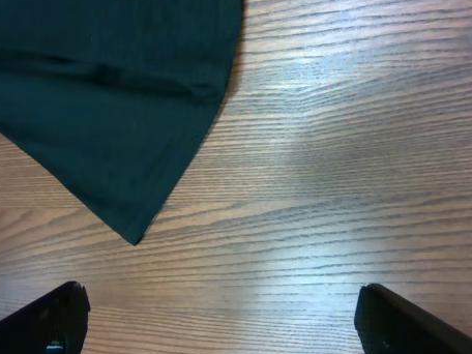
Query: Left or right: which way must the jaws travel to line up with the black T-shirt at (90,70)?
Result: left
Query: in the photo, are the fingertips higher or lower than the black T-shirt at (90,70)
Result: lower
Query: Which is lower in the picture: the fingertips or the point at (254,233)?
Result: the fingertips
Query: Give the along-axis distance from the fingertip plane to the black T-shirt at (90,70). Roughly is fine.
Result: 10 in
